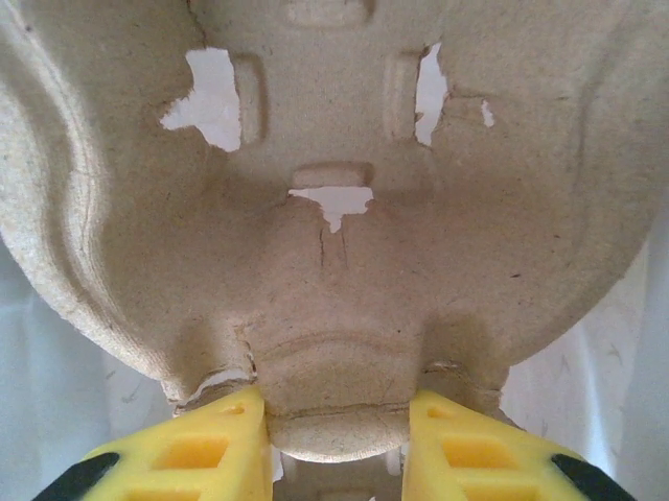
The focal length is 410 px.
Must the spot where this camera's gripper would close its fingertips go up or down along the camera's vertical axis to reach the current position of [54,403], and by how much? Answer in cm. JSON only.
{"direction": "down", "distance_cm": 4.4}

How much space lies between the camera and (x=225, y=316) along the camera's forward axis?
8.5 centimetres

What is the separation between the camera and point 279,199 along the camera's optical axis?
101 millimetres

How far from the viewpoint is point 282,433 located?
82 millimetres

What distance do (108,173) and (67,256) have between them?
1.6 cm

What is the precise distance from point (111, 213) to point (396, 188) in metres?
0.06

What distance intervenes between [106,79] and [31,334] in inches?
7.66

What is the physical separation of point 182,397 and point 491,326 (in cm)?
6.8

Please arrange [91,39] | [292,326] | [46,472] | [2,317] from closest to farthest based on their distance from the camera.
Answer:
[91,39], [292,326], [2,317], [46,472]

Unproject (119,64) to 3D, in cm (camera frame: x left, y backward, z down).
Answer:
(3.6, -6.8, -3.2)

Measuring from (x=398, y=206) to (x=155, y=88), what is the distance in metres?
0.06

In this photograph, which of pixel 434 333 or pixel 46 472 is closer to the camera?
pixel 434 333

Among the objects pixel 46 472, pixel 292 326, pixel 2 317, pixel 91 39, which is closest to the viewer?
pixel 91 39

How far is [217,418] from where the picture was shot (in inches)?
2.99

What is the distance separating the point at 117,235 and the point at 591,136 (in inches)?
3.35

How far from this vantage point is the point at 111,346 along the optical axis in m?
0.08

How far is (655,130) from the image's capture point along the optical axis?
0.213ft

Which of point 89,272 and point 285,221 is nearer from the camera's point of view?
point 89,272

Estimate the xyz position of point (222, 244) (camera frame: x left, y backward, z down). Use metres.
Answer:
(0.025, -0.092, -0.002)

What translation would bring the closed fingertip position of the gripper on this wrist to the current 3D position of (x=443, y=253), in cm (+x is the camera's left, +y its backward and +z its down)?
(-2.4, 0.0, -3.6)

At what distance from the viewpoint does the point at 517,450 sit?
6.5 centimetres

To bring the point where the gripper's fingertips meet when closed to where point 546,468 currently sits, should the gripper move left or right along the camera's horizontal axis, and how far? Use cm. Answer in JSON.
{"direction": "right", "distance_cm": 3.1}

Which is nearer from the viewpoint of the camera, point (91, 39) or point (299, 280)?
point (91, 39)

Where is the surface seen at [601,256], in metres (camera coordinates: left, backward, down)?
(-0.050, -0.076, 0.000)

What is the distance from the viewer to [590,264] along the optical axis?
77mm

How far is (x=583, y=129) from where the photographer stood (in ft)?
0.23

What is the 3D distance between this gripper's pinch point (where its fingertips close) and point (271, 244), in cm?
4.1
